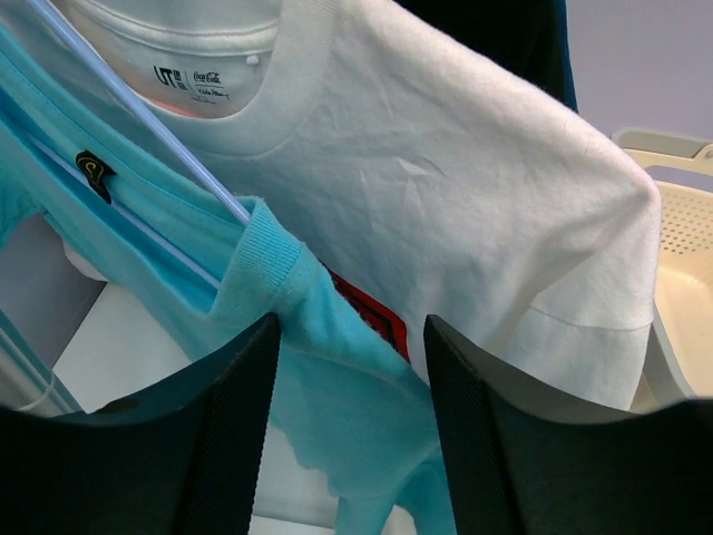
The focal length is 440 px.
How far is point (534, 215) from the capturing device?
0.516 ft

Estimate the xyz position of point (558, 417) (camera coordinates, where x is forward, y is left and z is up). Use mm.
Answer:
(65, -30, -22)

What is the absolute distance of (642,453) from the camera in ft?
0.142

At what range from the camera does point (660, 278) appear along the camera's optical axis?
2.010ft

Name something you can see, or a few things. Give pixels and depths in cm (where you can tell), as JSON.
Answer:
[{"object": "light blue t-shirt", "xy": [334, 369]}, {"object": "white t-shirt", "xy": [446, 190], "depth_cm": 17.2}, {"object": "pale blue hanger", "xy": [174, 144]}]

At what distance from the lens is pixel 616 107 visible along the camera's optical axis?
669mm

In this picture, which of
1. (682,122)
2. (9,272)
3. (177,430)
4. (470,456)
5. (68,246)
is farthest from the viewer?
(682,122)

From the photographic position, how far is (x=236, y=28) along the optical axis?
0.625 ft

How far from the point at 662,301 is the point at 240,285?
0.642 meters

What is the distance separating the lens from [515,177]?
0.504ft

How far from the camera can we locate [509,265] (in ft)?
0.575

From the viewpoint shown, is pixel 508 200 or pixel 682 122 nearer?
pixel 508 200

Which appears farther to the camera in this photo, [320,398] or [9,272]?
[9,272]

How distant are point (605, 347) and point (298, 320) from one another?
0.119m

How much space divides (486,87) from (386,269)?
107 mm

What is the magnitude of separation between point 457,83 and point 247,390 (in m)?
0.114

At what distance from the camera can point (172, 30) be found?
201mm

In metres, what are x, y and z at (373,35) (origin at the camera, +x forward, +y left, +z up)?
(0.146, -0.005, 0.080)
